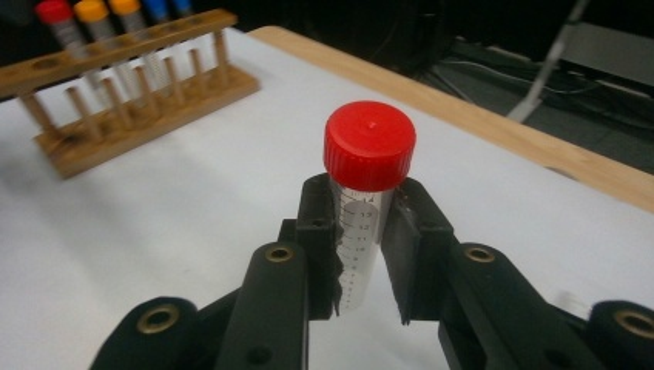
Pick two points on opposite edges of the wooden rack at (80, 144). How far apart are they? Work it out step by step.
True size ≈ 20.4 cm
Opposite edges: (36, 122), (226, 56)
Size in pixels = sqrt((226 - 36)^2 + (122 - 56)^2) = 201 px
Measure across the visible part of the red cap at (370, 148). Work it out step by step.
True size ≈ 2.0 cm
Opposite edges: (370, 102), (370, 190)
Size in pixels = 190 - 102 = 88 px
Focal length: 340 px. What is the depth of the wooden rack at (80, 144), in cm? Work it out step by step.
Distance from the camera = focal length * true size / size in pixels = 340 * 20.4 / 201 = 34.5 cm
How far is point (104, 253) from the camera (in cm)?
26.3
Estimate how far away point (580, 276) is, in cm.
26.0
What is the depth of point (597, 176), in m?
0.367
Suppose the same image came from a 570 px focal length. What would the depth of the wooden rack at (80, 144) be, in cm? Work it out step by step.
Distance from the camera = focal length * true size / size in pixels = 570 * 20.4 / 201 = 57.9 cm
